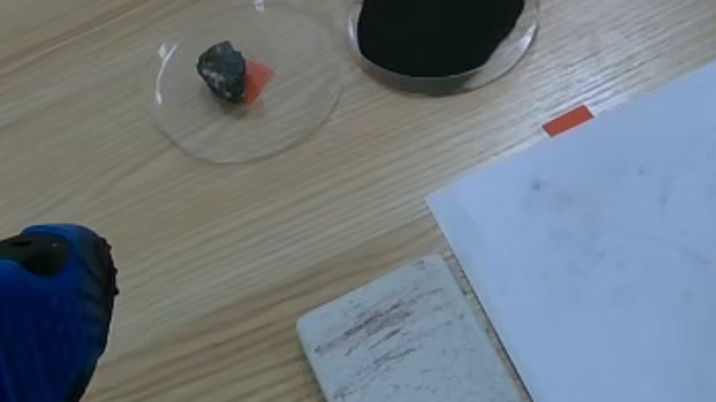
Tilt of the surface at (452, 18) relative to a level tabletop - 1°
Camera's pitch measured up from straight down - 31°
